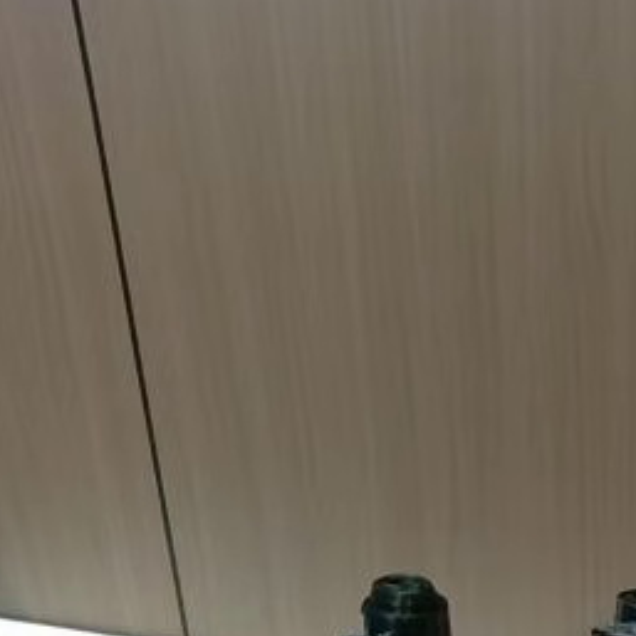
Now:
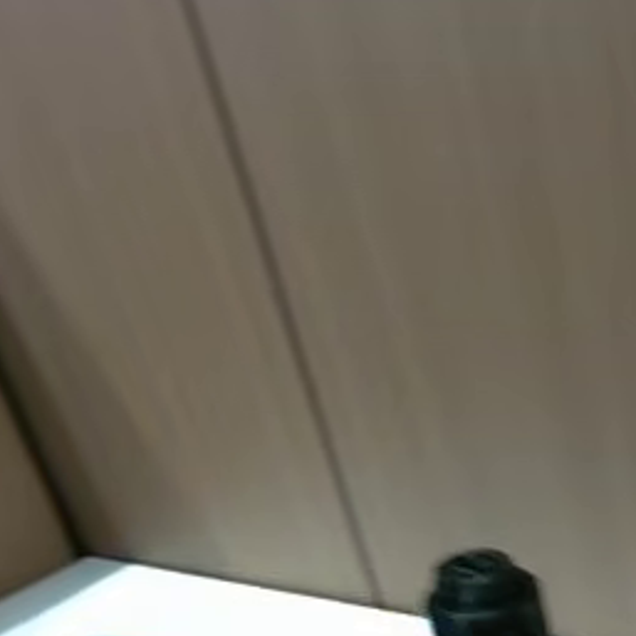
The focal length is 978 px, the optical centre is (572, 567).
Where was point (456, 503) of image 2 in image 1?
[284, 556]
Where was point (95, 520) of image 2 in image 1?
out of view
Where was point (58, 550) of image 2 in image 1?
out of view
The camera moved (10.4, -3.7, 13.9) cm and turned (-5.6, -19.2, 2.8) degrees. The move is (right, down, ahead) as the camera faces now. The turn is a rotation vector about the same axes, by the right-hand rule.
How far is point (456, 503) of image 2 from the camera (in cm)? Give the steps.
Same point in image 1: (284, 556)
Lens distortion: small
With the camera's turn undone = (284, 556) rotated by (5.6, 19.2, -2.8) degrees = (617, 467)
Disparity in x = 617 − 456 = 161 px
Pixels from centre = 617 − 572 = 45 px
Depth = (focal length × move right − pixels from centre × move ahead) / disparity = (978 × 10.4 − 45 × 13.9) / 161 = (10171.2 − 625.5) / 161 = 9545.7 / 161 = 59.3 cm
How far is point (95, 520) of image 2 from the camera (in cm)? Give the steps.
Same point in image 1: out of view, so can't triangulate
Estimated depth ≈ 86.8 cm
